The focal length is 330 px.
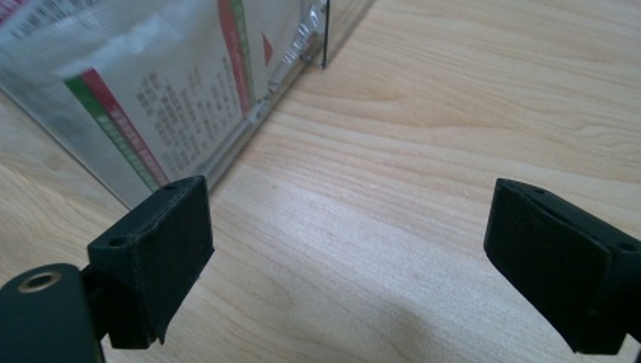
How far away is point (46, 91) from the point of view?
7.4 centimetres

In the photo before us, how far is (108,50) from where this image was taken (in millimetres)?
80

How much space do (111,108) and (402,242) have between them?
0.373ft

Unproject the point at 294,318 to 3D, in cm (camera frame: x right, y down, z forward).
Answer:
(-0.9, 5.0, 12.0)

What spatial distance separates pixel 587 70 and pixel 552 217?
202 mm

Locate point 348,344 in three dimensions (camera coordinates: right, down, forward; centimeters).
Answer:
(1.0, 5.8, 11.6)

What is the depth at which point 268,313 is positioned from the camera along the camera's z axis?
0.121 meters

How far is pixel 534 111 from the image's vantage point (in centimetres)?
18.7

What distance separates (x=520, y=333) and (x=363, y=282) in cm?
6.0

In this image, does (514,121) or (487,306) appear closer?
(487,306)

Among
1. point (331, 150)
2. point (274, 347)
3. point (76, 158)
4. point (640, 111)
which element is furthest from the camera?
point (640, 111)

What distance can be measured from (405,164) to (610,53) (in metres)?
0.183

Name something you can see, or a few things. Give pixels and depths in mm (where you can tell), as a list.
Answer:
- clear box (313, 37)
- packet (153, 99): 96 mm

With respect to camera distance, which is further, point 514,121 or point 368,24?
point 368,24

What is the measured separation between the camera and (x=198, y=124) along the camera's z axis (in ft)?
0.387

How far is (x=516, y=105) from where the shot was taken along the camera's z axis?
189 millimetres

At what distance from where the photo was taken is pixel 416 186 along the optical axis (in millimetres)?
154

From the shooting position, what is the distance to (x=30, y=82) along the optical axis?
2.82 inches
